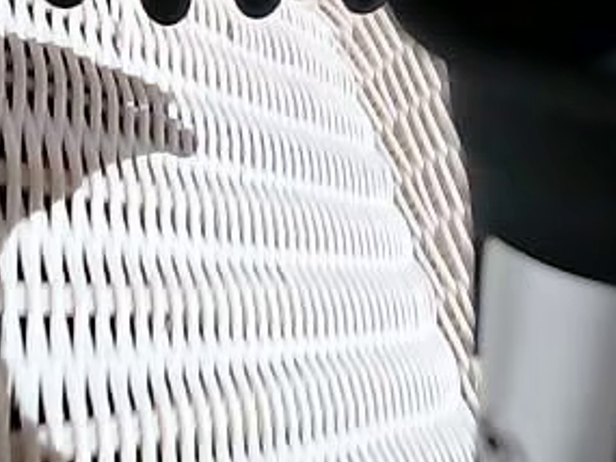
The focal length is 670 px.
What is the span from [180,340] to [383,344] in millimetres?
94

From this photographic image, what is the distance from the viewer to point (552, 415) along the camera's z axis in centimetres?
7.9

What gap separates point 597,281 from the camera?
0.067 metres

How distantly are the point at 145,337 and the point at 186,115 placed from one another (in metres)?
0.076

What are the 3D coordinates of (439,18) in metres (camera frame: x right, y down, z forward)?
(0.011, -0.018, 0.061)

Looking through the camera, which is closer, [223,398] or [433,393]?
[223,398]

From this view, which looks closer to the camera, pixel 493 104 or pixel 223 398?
pixel 493 104

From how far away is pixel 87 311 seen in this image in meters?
0.149

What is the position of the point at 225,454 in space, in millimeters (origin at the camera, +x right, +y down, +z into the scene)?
(-20, 54, 168)

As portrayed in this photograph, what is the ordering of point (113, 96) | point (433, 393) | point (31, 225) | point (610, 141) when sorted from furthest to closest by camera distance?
point (433, 393) → point (113, 96) → point (31, 225) → point (610, 141)

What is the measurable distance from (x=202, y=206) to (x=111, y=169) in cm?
3.3

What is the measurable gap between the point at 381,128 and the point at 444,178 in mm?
34

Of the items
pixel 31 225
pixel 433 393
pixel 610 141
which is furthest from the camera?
pixel 433 393

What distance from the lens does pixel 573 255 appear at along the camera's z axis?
66mm

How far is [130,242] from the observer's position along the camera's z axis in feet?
0.552

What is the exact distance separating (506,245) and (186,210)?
0.131 metres

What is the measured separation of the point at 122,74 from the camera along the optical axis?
0.189m

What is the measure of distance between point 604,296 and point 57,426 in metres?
0.107

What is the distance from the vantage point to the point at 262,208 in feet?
0.719

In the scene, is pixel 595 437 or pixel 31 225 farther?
pixel 31 225

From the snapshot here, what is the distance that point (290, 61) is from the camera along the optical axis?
0.883 ft

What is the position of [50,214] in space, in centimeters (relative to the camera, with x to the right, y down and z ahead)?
(-6.0, -0.4, 15.1)

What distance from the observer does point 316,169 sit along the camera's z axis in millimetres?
253
